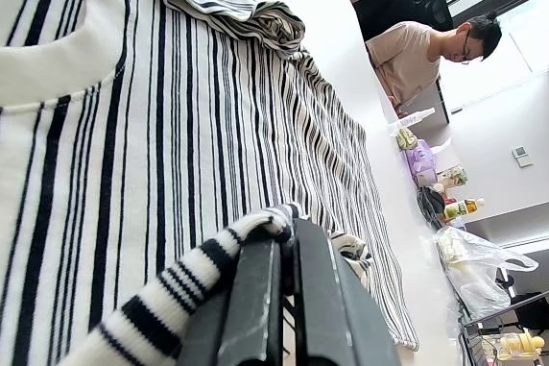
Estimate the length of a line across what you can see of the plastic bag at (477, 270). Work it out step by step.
True size ≈ 18.6 cm
Edge pixels: (464, 303), (490, 242)
Size in the image = √((490 - 464)² + (303 - 242)²) = 66 px
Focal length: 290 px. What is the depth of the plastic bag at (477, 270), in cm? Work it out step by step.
Depth = focal length · true size / size in the image = 290 · 18.6 / 66 = 81.7 cm
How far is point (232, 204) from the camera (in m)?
0.16
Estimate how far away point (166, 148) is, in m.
0.14
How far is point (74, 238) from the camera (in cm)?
9.5
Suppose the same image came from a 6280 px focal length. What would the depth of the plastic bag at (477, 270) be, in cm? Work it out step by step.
Depth = focal length · true size / size in the image = 6280 · 18.6 / 66 = 1769.8 cm
